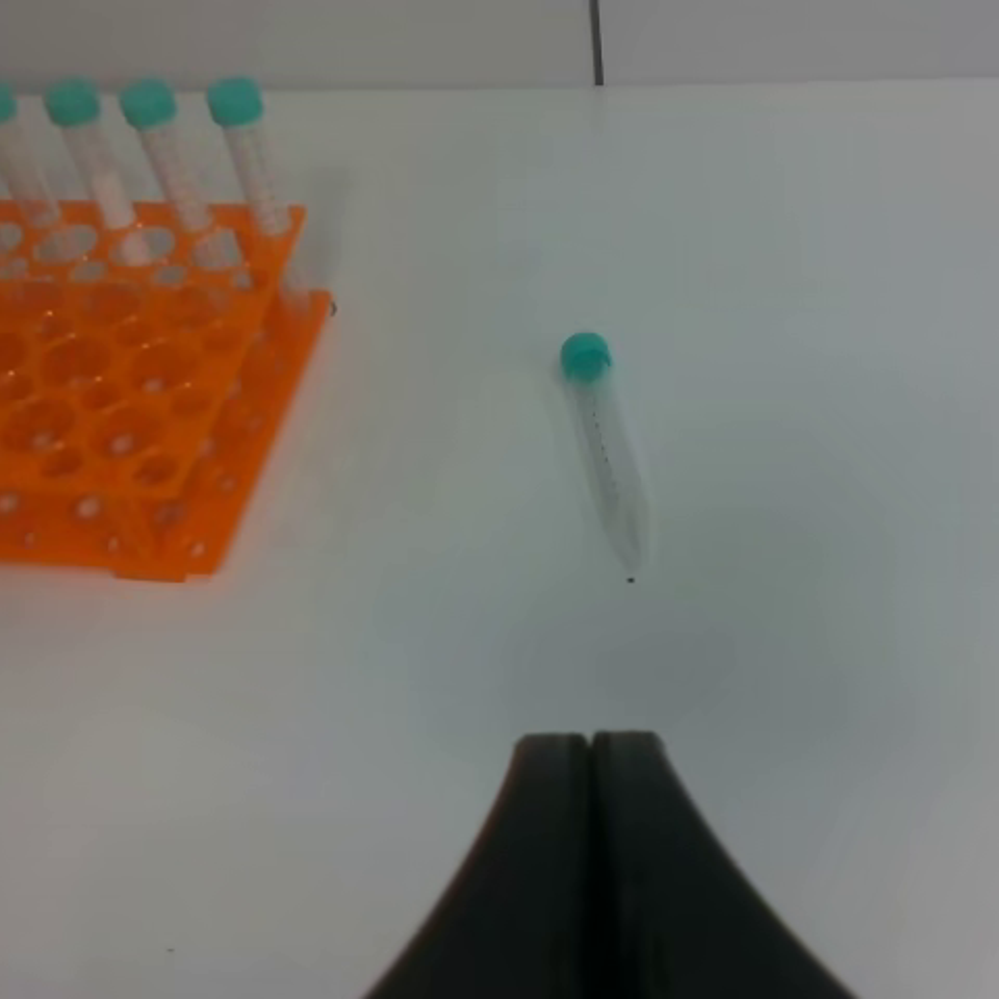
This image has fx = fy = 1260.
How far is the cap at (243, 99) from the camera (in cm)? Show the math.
Real size: about 2.0 cm
Endpoints: (211, 107), (261, 95)
Apparent size = sqrt((261 - 211)^2 + (107 - 95)^2) = 51 px
Depth = focal length * real size / apparent size = 1260 * 2.0 / 51 = 49.4 cm
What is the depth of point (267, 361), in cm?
53.9
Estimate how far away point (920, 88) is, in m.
0.674
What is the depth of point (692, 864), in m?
0.091
